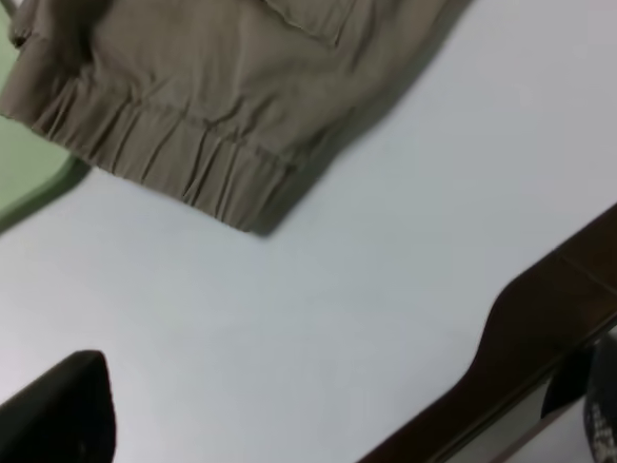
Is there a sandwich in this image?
no
